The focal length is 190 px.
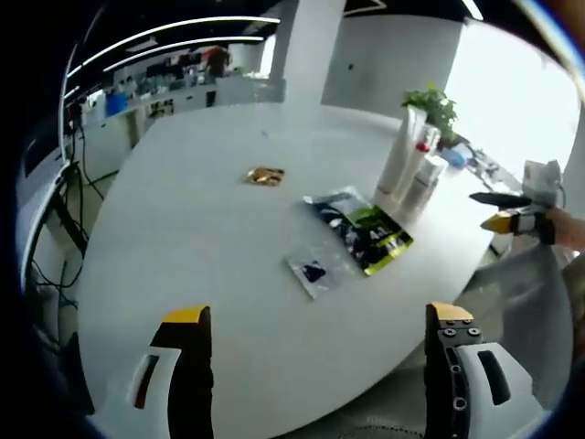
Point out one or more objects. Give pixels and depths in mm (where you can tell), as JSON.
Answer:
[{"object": "small crinkled gold wrapper", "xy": [266, 176], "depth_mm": 345}, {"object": "smaller clear packet", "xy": [312, 273]}]

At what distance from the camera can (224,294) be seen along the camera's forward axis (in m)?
0.179

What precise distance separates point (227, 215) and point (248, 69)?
466.0 cm

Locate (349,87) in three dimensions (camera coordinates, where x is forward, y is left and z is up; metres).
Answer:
(2.428, -0.600, 2.146)

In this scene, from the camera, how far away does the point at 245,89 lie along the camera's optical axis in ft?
3.031

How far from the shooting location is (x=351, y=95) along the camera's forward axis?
2493 mm

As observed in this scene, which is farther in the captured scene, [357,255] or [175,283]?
[357,255]

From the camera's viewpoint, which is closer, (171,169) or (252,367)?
(252,367)

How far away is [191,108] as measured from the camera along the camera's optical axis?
1.530 m

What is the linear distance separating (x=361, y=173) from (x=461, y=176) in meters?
0.597

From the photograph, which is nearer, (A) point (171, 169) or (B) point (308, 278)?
(B) point (308, 278)

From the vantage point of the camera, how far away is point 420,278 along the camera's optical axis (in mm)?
233

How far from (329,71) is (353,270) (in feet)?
11.109

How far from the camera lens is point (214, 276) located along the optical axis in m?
0.190

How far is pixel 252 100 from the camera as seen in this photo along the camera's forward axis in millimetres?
970

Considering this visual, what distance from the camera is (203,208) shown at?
0.260m

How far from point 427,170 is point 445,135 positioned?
2.874 feet

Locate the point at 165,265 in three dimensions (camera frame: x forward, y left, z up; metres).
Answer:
(0.182, 0.176, -0.049)
